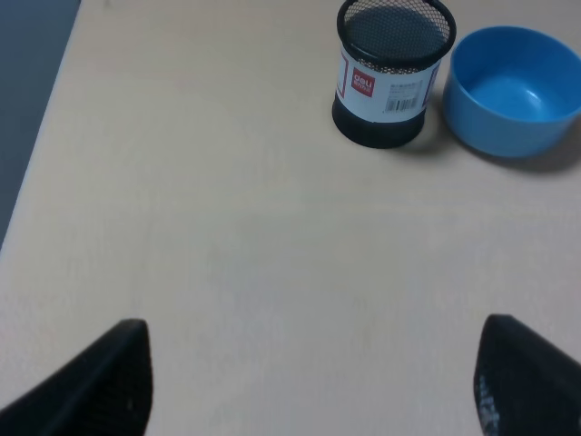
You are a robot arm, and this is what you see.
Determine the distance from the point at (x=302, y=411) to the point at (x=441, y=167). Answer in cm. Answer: 22.2 cm
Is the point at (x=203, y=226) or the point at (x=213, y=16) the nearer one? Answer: The point at (x=203, y=226)
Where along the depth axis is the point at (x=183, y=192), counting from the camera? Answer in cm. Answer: 43.7 cm
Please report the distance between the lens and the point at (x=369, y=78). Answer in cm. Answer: 40.6 cm
